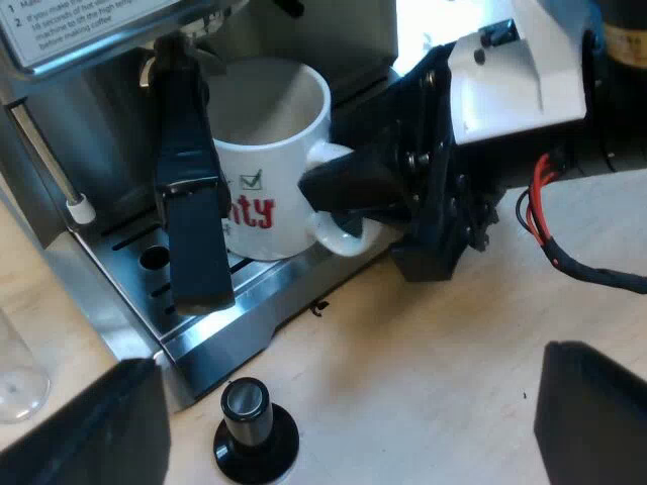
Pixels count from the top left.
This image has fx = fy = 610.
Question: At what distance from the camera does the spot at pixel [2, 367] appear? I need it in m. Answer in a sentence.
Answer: The spot at pixel [2, 367] lies at roughly 0.339 m from the camera.

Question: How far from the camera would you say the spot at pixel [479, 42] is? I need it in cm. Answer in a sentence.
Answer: The z-distance from the camera to the spot at pixel [479, 42] is 25.0 cm.

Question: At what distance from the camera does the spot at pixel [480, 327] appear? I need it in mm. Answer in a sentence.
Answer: The camera sees the spot at pixel [480, 327] at a depth of 416 mm.

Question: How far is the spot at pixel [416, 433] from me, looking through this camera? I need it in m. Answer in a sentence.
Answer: The estimated depth of the spot at pixel [416, 433] from the camera is 0.370 m.

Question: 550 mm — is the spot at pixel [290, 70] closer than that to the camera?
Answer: yes

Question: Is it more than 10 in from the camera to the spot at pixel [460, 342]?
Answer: yes

